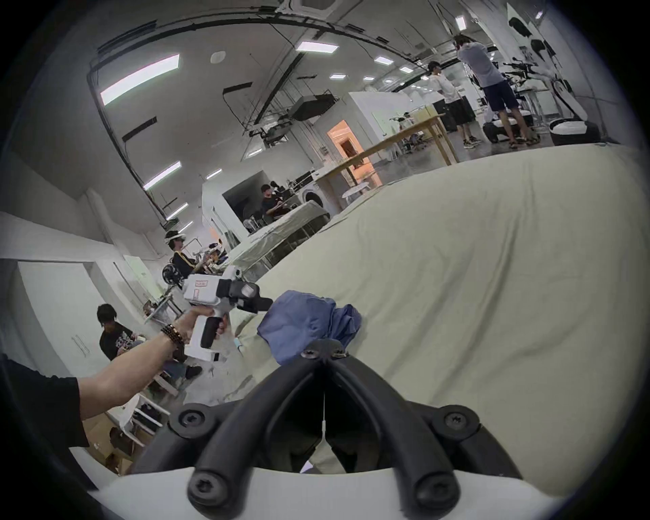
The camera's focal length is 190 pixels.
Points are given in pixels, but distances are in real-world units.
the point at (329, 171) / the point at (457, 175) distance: 1.90 m
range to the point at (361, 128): 5.91 m
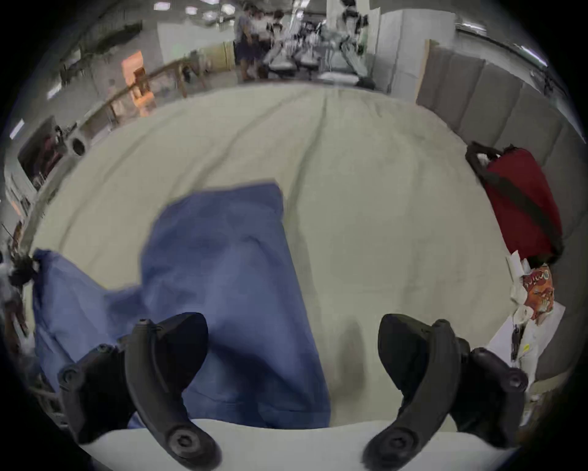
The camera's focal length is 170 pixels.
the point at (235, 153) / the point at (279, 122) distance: 0.12 m
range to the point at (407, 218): 0.16 m
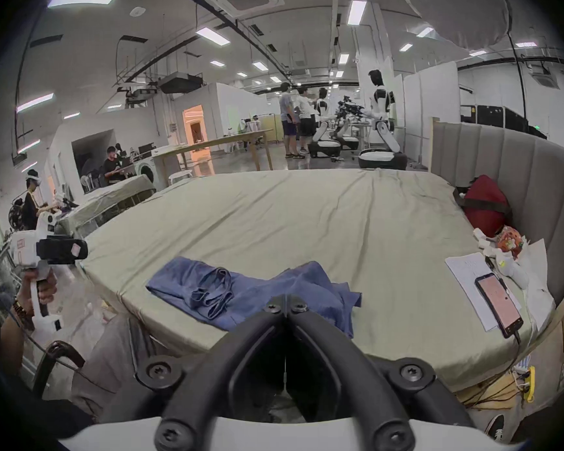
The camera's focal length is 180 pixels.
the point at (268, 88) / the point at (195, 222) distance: 8.60 m
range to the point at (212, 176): 1.37 m
